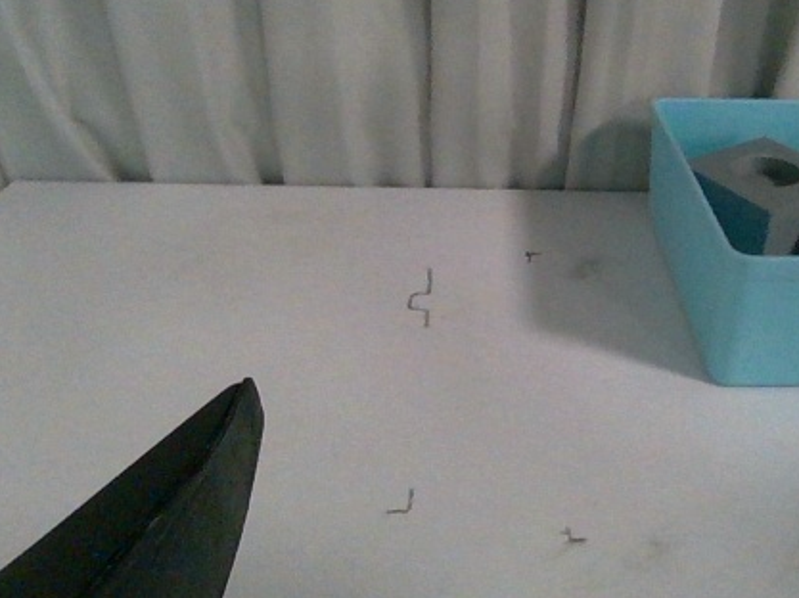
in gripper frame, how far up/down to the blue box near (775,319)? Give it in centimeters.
down: 19.8 cm
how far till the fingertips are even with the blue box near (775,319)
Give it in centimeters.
about 28.1 cm
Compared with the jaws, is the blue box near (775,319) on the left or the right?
right
